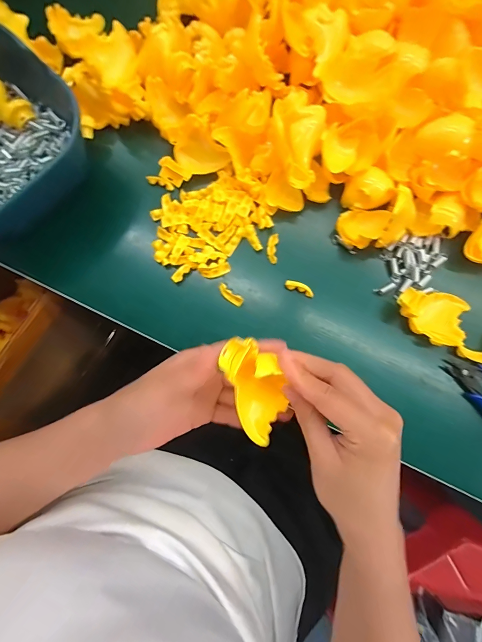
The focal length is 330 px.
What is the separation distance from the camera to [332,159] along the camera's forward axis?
1.000 ft

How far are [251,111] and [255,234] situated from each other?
111 mm

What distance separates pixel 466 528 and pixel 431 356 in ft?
1.45

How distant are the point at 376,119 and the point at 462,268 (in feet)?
0.60

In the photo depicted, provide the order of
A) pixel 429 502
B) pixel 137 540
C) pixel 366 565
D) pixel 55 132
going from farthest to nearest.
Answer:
pixel 429 502, pixel 55 132, pixel 137 540, pixel 366 565

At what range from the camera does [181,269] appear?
33.0 cm

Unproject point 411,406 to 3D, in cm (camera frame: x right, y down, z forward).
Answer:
(17.3, 8.7, 33.0)

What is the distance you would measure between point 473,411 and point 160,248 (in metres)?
0.34

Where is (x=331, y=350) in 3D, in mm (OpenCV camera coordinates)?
(90, 29, 323)

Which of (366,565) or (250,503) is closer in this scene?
(366,565)

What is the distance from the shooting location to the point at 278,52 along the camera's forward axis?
0.34 m

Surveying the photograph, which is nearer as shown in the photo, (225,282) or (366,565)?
(366,565)

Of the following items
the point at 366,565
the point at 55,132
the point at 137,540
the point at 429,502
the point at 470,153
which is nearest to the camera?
the point at 366,565

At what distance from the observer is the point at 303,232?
0.35 metres

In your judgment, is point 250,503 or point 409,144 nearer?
point 409,144

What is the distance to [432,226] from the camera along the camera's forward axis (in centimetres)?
31.3

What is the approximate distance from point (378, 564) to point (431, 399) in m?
0.17

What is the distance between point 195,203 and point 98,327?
0.26 metres

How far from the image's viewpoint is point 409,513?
2.040 feet

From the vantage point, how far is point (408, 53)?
0.975 feet

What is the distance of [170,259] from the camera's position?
0.33 m

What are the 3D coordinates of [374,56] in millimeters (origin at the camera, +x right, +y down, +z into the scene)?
(121, -240, 295)

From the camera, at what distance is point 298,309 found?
32.8 centimetres
